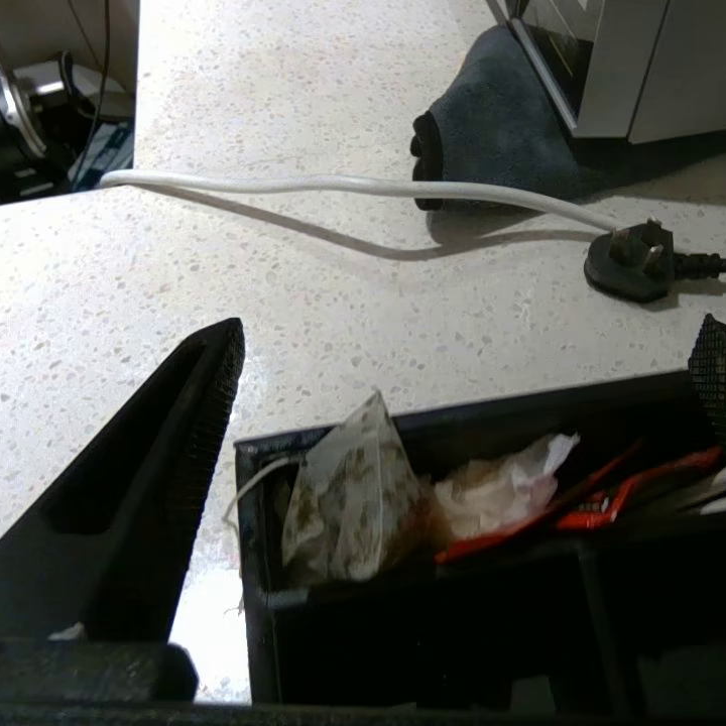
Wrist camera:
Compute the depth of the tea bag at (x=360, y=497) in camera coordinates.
I'd say 15 centimetres.
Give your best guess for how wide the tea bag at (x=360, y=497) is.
Something like 4 centimetres.
